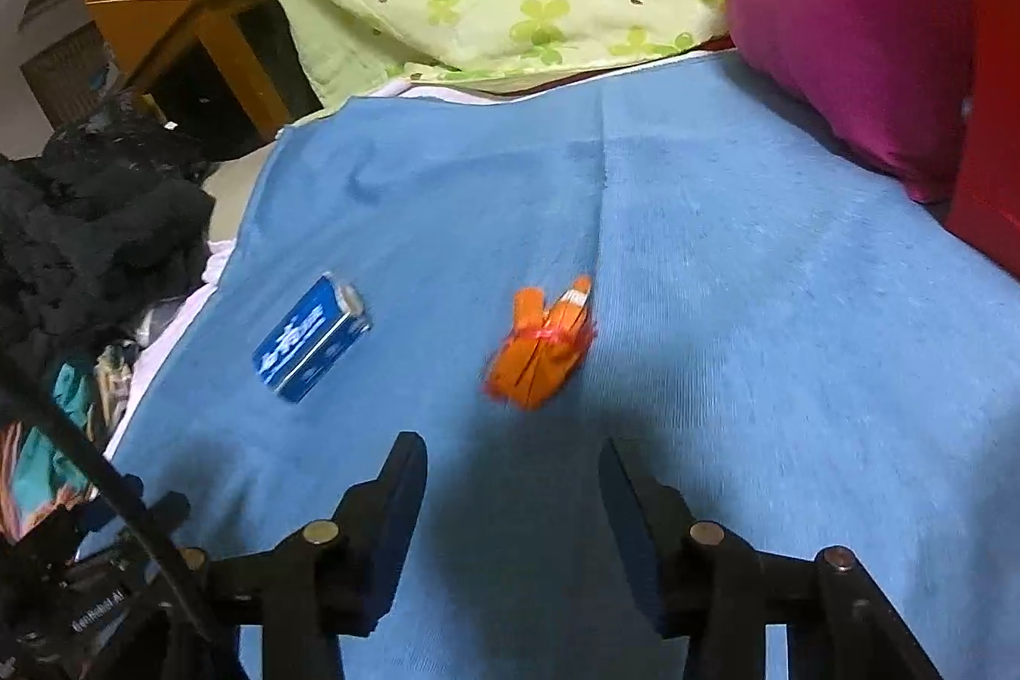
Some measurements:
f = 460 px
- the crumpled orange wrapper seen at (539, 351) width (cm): 3.7
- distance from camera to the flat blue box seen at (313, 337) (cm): 28.6
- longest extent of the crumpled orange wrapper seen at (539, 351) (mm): 56
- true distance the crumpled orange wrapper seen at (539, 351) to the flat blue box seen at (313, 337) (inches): 6.5
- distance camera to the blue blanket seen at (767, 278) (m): 0.201
